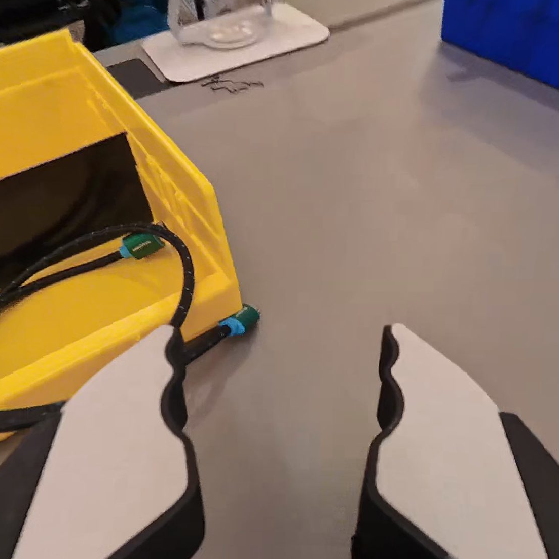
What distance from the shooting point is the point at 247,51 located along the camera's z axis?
596mm

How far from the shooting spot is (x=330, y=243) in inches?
13.10

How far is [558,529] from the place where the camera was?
0.188ft

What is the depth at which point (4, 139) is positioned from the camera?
15.79 inches

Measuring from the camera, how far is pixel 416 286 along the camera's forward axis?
291mm

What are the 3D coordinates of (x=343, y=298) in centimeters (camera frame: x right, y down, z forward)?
(4.6, 1.9, 29.0)

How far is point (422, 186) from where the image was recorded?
0.37 m

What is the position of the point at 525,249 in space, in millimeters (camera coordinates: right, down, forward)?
(182, -16, 305)

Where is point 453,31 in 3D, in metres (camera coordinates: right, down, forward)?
(0.208, -0.278, 0.549)

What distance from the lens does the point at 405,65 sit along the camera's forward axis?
0.53m

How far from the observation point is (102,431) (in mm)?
80

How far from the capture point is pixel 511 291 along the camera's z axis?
0.916 ft
